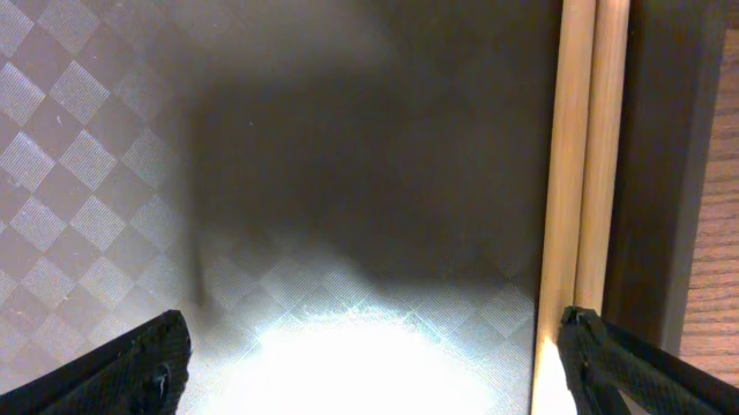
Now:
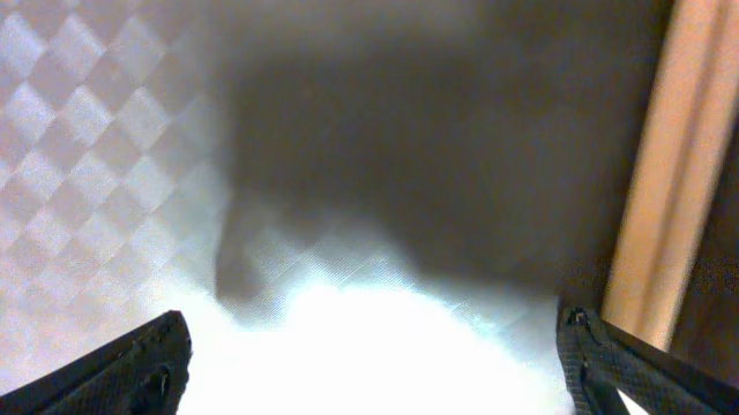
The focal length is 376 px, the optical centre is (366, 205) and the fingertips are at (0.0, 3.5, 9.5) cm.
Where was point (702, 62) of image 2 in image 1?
[589, 83]
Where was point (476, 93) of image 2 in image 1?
[404, 115]
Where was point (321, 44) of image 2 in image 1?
[261, 76]
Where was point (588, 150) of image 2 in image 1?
[508, 160]
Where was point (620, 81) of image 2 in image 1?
[526, 99]
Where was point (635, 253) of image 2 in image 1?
[561, 246]
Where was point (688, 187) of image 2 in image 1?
[594, 181]
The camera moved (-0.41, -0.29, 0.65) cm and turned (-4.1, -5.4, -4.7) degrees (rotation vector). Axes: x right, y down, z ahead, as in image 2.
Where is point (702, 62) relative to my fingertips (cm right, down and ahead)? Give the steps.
Match in image 1: (589, 83)
Lens distortion: small
Corrected for the turn = (589, 83) rotated by (4.1, 5.4, 4.7) degrees = (658, 65)
Disparity in x = 658 - 702 = -44 px
Pixels from centre = 658 - 366 = 292 px
Depth = (focal length * move right - pixels from centre * move ahead) / disparity = (376 * (-0.41) - 292 * 0.65) / (-44) = (-154.16 - 189.8) / (-44) = -343.96 / (-44) = 7.8 cm
Right of the camera = (x - centre x) * depth / focal length = (702 - 366) * 7.8 / 376 = 7.0 cm
Down from the camera = (y - centre y) * depth / focal length = (62 - 205) * 7.8 / 376 = -3.0 cm
Offset = (right, down, depth) - fingertips = (7.0, -3.0, 7.8) - (0.0, 3.5, 9.5) = (7.0, -6.5, -1.7) cm
Is that point where the fingertips would close? no
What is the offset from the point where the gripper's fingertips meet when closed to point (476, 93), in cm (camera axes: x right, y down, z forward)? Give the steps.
Match in image 1: (404, 115)
Lens distortion: small
Corrected for the turn = (404, 115) rotated by (4.1, 5.4, 4.7) degrees = (450, 89)
Disparity in x = 450 - 476 = -26 px
Pixels from centre = 450 - 366 = 84 px
Depth = (focal length * move right - pixels from centre * move ahead) / disparity = (376 * (-0.41) - 84 * 0.65) / (-26) = (-154.16 - 54.6) / (-26) = -208.76 / (-26) = 8.0 cm
Right of the camera = (x - centre x) * depth / focal length = (476 - 366) * 8.0 / 376 = 2.3 cm
Down from the camera = (y - centre y) * depth / focal length = (93 - 205) * 8.0 / 376 = -2.4 cm
Offset = (right, down, depth) - fingertips = (2.3, -2.4, 8.0) - (0.0, 3.5, 9.5) = (2.3, -5.9, -1.5) cm
Is that point where the fingertips would close? no
